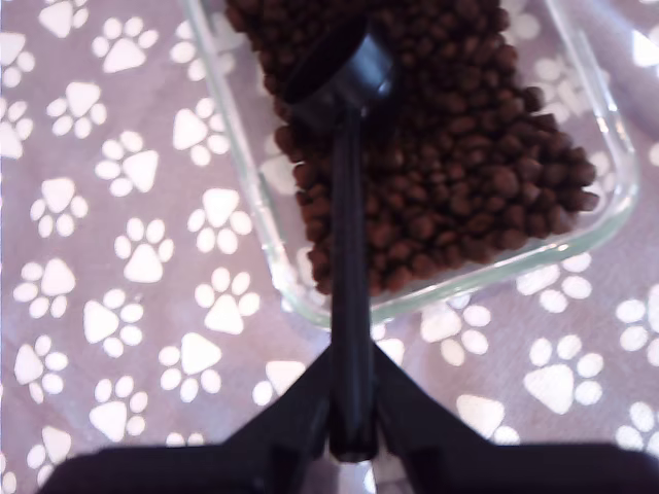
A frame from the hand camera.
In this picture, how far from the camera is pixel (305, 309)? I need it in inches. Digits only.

8.6

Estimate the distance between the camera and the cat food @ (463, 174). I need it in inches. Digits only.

6.7

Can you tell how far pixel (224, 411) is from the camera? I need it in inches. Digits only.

8.8

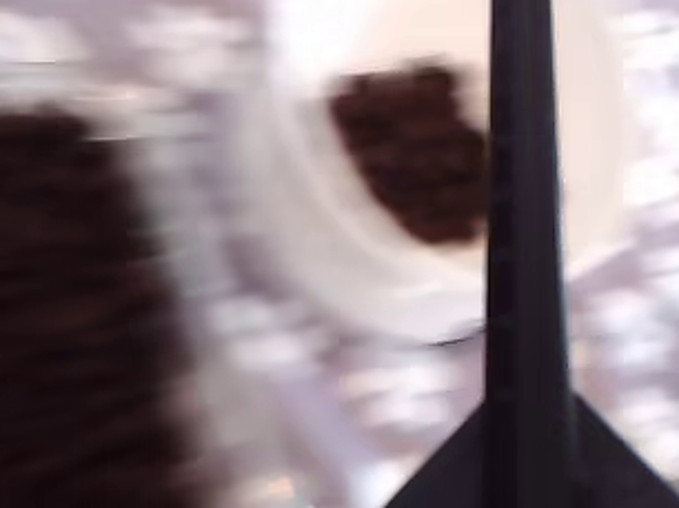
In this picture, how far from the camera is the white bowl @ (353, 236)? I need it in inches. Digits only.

10.8

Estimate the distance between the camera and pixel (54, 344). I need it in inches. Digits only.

10.0

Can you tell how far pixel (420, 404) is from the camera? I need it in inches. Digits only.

13.0

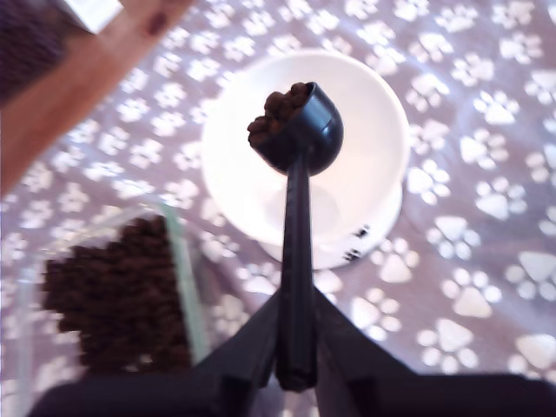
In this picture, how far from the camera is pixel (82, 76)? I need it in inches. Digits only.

18.4

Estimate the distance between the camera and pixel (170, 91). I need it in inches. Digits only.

16.2

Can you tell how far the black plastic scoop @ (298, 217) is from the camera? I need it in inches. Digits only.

5.1

